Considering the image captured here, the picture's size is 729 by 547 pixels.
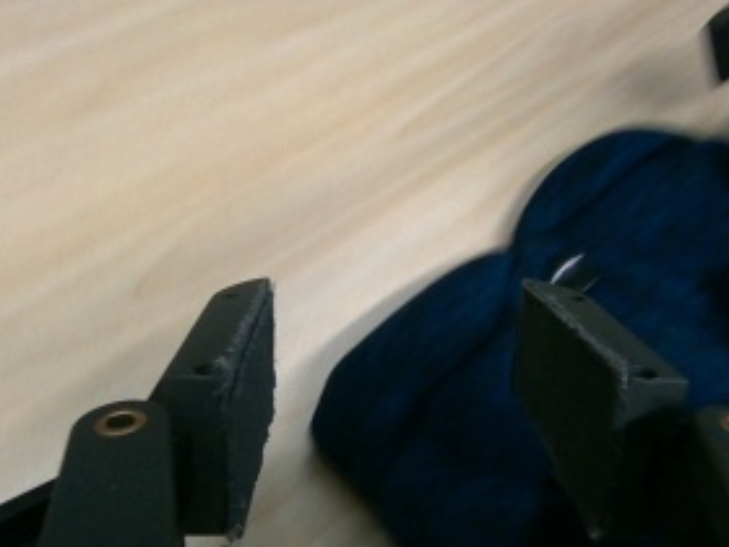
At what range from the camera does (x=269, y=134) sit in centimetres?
18.3

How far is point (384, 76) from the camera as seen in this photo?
0.21 metres

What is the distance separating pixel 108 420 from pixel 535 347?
6.4cm

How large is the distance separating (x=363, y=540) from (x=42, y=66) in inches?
6.94

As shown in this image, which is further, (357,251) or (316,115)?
(316,115)

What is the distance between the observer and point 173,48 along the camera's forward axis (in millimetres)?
197

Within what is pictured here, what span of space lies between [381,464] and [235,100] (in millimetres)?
128

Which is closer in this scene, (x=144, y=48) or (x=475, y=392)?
(x=475, y=392)

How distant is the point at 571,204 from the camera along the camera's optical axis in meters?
0.18

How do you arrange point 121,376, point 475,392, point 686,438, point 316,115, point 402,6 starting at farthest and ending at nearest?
1. point 402,6
2. point 316,115
3. point 121,376
4. point 475,392
5. point 686,438

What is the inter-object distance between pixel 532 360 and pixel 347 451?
5.4 centimetres

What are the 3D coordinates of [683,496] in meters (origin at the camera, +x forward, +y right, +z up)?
(0.066, 0.037, -0.026)

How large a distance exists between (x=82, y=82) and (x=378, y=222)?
10.8 centimetres

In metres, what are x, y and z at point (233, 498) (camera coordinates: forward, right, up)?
(0.073, -0.017, -0.030)

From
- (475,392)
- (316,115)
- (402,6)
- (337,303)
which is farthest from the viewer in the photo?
(402,6)

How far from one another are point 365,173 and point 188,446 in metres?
0.12

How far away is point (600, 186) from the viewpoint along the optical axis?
0.18 metres

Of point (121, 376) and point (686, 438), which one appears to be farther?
point (121, 376)

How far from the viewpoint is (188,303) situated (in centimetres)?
14.7

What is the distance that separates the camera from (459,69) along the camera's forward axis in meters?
0.22

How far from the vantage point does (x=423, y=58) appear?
0.22 meters

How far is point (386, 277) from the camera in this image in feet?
0.53

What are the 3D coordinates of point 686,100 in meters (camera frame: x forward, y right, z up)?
(0.229, 0.127, 0.069)
